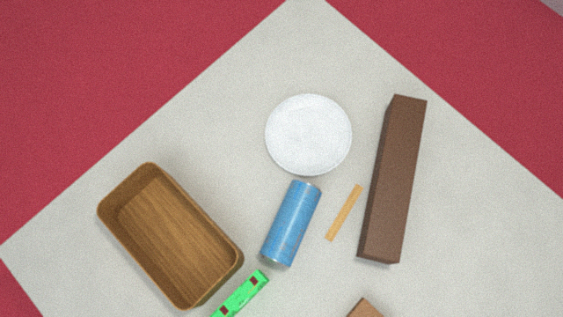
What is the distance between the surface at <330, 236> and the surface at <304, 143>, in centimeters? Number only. 16
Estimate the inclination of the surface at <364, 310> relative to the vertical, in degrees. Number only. 90
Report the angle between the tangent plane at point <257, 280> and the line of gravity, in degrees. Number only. 89
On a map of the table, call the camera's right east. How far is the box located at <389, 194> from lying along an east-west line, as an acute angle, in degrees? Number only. 76
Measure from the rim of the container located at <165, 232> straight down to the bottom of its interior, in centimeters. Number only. 7
